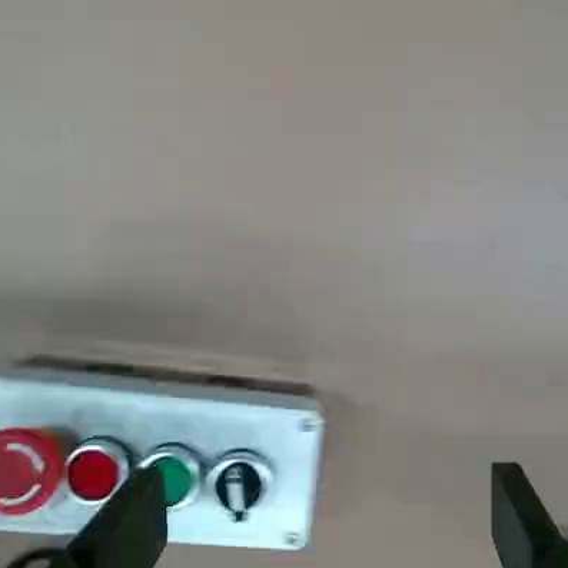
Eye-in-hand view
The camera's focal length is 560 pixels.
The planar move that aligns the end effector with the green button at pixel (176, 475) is 7.9 cm to the left and 5.0 cm down.
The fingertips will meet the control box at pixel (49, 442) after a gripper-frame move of 13.4 cm to the left, 3.2 cm down and 9.0 cm forward.
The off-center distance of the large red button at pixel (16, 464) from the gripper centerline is 14.5 cm to the left.
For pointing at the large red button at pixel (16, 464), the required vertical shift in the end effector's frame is down.
